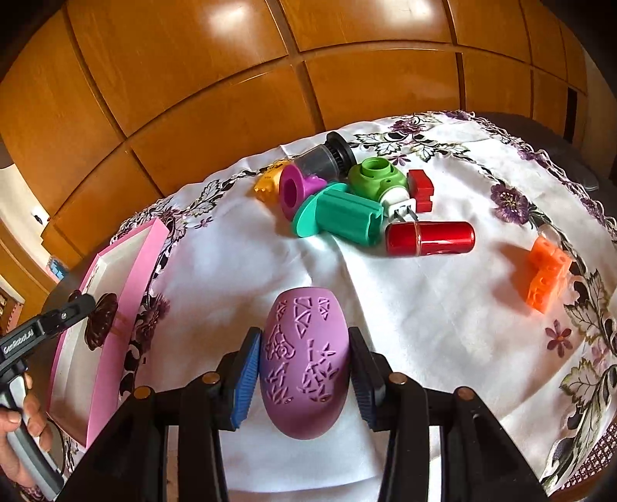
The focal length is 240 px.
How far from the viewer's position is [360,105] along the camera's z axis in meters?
0.391

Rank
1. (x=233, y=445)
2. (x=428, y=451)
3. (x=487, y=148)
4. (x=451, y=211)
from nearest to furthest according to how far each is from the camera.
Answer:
(x=428, y=451) < (x=233, y=445) < (x=451, y=211) < (x=487, y=148)

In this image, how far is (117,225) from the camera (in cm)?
47.4

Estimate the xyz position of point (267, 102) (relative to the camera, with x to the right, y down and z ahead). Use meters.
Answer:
(-0.068, -0.316, 0.366)

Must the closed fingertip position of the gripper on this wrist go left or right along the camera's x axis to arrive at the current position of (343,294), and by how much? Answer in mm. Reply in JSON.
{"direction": "right", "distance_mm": 26}

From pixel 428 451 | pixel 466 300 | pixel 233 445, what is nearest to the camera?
pixel 428 451

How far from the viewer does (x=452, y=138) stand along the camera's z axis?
271mm

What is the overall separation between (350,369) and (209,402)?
0.062 meters

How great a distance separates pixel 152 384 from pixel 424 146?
41.5 cm

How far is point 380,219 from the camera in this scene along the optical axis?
0.175 metres

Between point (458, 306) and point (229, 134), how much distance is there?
466mm

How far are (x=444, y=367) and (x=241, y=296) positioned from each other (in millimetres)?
154

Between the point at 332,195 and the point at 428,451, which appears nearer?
the point at 428,451

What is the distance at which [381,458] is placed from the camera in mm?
88

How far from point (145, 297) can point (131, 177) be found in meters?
0.362

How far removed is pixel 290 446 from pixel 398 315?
4.07 inches

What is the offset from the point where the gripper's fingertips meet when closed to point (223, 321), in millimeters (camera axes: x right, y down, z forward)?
(-63, 3, 44)

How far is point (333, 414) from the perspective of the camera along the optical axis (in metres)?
0.089

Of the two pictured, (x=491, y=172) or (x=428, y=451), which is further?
(x=491, y=172)

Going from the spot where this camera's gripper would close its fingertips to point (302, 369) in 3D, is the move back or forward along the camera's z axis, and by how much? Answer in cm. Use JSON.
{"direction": "back", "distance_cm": 3.8}

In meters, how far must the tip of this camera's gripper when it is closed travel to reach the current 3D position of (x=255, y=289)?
0.071

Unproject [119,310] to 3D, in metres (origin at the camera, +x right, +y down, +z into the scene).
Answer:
(-0.184, 0.041, 0.183)

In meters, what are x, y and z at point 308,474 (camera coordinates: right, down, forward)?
(0.003, 0.109, 0.091)

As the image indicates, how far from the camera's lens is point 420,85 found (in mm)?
355

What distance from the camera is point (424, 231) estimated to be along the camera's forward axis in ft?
0.499

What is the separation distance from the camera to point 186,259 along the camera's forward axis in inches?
9.39
